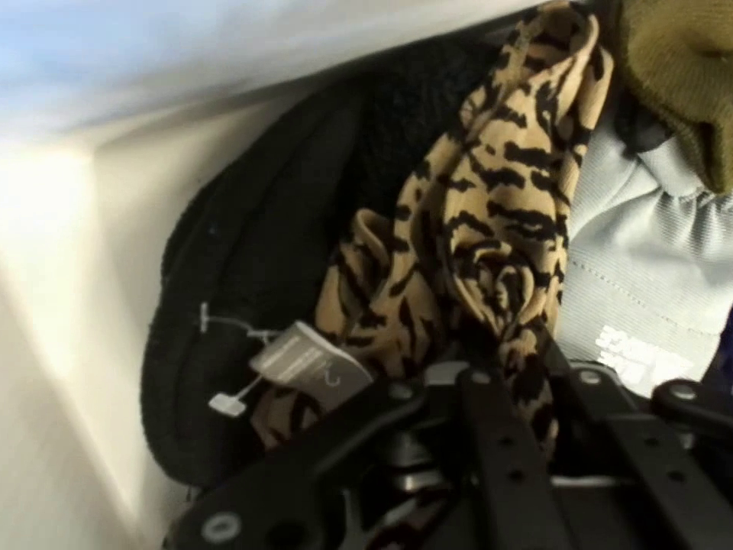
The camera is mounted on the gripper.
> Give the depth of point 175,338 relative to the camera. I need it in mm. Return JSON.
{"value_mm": 144}
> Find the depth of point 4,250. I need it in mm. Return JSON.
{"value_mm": 177}
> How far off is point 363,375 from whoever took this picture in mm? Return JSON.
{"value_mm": 145}
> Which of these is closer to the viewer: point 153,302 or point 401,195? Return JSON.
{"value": "point 401,195"}
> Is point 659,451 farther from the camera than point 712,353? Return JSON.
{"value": false}
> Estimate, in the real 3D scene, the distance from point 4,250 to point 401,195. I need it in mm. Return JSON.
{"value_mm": 121}
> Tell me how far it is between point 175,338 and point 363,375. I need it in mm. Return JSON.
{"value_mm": 48}
